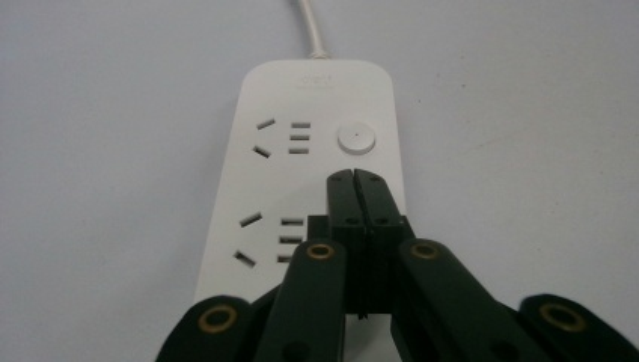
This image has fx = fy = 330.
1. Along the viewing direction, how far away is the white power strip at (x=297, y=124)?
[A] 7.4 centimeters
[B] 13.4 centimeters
B
